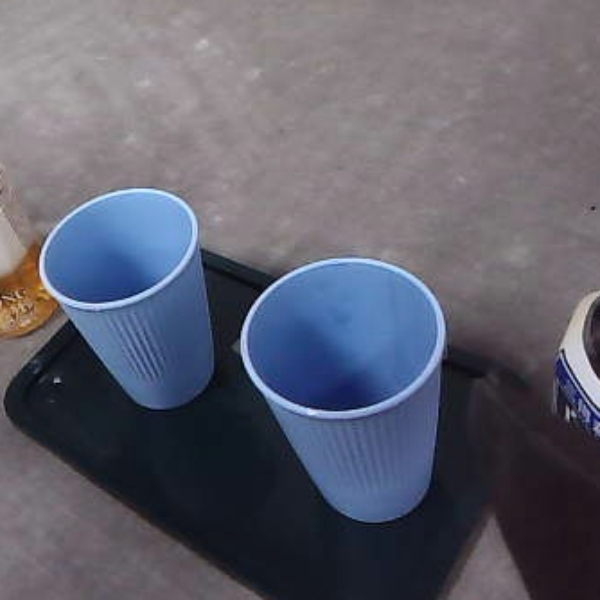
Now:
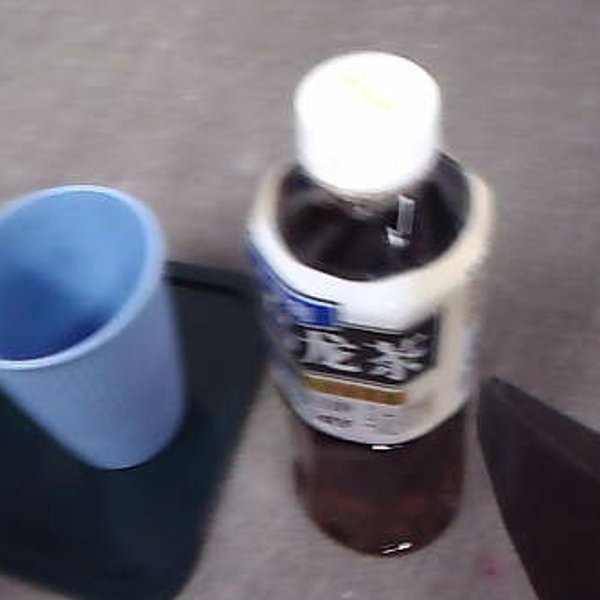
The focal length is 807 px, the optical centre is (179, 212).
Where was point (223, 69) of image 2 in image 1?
[499, 157]
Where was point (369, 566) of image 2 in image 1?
out of view
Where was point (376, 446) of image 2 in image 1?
out of view
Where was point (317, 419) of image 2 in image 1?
hidden
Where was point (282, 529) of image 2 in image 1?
out of view
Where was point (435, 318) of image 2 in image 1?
out of view
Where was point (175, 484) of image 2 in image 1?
[412, 546]
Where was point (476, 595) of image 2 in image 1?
out of view
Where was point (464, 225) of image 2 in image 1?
out of view
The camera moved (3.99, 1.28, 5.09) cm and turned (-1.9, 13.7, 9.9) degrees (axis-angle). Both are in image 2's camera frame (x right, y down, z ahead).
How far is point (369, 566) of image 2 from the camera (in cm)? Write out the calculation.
Same point in image 1: out of view, so can't triangulate
Depth by eye ≈ 30.9 cm
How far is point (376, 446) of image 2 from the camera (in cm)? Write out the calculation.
Same point in image 1: out of view, so can't triangulate
Depth by eye ≈ 25.2 cm
